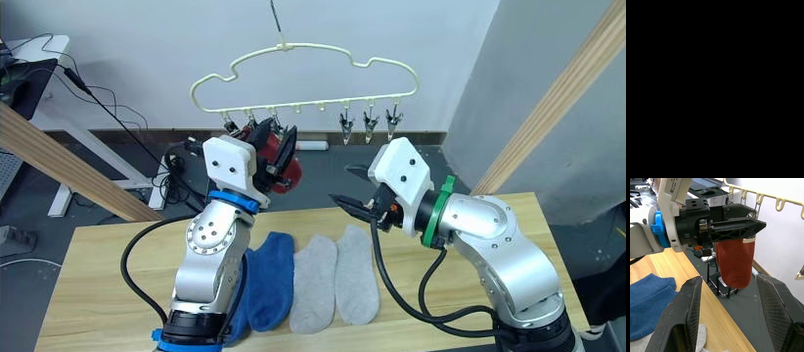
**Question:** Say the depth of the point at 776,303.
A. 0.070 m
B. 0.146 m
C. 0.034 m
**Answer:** A. 0.070 m

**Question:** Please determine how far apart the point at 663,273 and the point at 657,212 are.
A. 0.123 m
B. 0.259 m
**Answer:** B. 0.259 m

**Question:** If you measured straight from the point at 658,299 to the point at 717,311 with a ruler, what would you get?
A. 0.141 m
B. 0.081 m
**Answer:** A. 0.141 m

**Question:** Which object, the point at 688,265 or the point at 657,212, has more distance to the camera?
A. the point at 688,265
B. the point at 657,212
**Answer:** A. the point at 688,265

